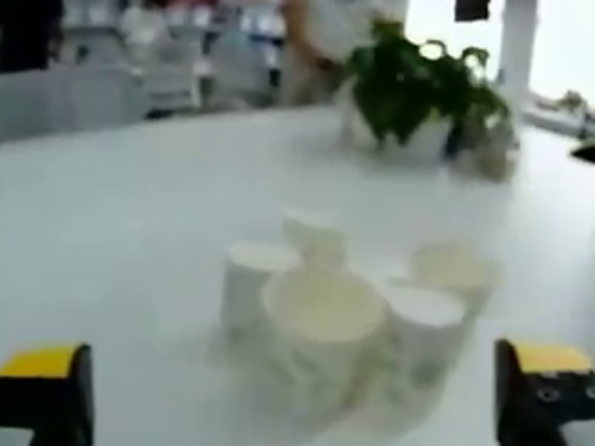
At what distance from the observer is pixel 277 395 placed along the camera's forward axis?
244 millimetres

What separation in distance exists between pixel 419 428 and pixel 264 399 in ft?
0.35

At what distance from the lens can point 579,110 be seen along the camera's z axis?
3165 mm

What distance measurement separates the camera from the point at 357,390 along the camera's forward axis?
9.57 inches

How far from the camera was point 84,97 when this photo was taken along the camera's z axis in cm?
86.0

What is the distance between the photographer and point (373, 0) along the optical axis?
1521 millimetres

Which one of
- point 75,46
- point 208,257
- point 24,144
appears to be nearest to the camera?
point 208,257

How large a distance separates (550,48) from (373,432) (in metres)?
5.49

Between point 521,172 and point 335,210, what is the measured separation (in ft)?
1.97

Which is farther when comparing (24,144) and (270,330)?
(24,144)

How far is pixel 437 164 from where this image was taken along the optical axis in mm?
829

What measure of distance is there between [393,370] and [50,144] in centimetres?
84.6

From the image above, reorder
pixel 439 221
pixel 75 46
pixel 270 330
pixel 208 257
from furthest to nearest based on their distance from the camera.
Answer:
pixel 75 46
pixel 439 221
pixel 208 257
pixel 270 330

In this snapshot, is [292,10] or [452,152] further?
[292,10]

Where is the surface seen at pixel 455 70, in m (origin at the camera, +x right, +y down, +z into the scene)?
(0.328, -0.304, 0.703)

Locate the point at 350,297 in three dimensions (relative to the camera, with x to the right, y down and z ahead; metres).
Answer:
(0.033, 0.046, 0.235)

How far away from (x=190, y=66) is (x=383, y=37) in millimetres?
2476

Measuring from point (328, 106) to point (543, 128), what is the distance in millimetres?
2235

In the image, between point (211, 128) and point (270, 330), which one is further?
point (211, 128)

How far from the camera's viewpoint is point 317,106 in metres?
1.49

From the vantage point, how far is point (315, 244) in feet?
1.04

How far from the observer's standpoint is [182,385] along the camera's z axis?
0.812 ft

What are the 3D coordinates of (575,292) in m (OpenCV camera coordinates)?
(0.336, 0.093, 0.377)
